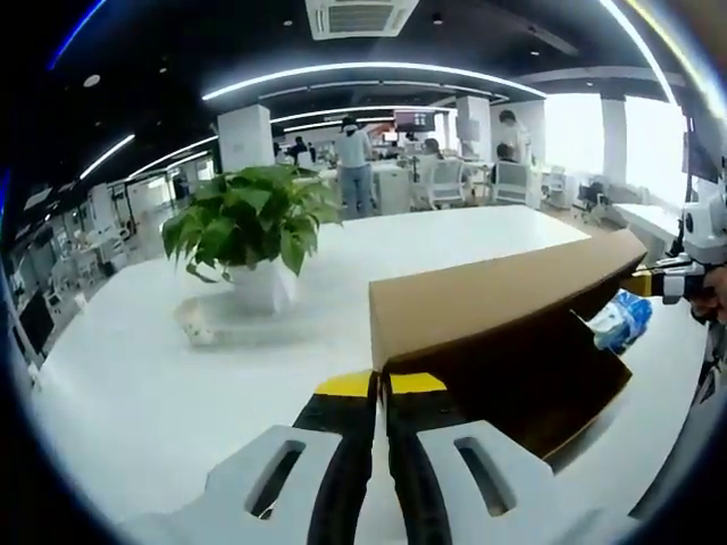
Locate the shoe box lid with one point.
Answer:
(500,290)

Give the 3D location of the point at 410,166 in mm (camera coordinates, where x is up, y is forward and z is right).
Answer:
(1363, 3196, 528)

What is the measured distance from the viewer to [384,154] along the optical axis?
17.080ft

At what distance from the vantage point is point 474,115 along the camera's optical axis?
194.89 inches

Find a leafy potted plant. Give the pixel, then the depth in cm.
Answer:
(252, 227), 36.5 cm

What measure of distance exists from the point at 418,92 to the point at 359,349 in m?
6.67

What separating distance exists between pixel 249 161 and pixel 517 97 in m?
6.69

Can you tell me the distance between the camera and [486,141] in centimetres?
520.6

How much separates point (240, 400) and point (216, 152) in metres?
5.73

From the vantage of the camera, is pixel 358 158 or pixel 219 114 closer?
pixel 358 158

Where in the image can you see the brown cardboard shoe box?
(534,380)

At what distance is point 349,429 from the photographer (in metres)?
0.06

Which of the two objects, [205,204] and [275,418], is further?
[205,204]

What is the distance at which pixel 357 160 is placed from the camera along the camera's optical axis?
254.2 cm

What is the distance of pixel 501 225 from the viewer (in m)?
0.84

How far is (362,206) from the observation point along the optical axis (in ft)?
9.31

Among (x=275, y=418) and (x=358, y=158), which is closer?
(x=275, y=418)

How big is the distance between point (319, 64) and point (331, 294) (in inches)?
160.67

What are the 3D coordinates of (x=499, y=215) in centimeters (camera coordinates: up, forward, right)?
(21.1, 95.4, 56.0)

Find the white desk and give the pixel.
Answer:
(148, 386)

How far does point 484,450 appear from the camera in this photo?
0.141ft
